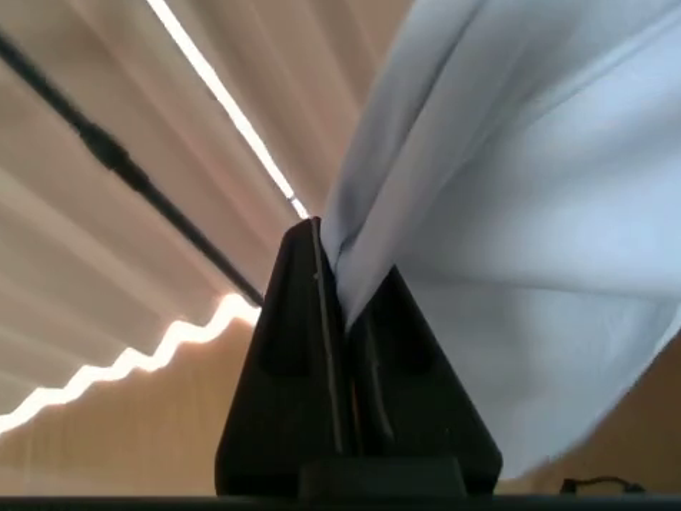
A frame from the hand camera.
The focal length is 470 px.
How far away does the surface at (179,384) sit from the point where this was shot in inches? Around 49.0 inches.
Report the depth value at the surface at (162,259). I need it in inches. 40.4 inches from the camera.
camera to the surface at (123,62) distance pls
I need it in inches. About 26.5 inches.
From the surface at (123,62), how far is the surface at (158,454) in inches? It comes to 38.2 inches.
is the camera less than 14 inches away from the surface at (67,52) No
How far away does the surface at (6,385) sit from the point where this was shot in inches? 47.3 inches from the camera.
